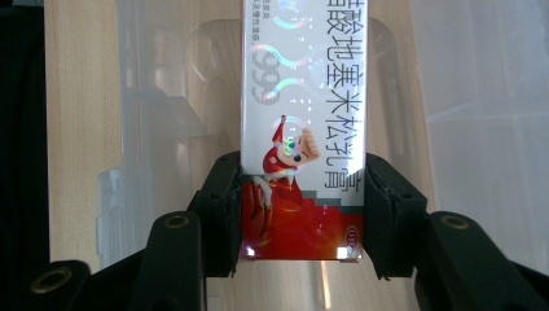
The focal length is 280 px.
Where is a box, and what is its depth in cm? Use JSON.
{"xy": [303, 82], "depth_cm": 8.5}
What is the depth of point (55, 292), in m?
0.050
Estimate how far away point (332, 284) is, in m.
0.216
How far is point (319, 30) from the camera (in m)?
0.084
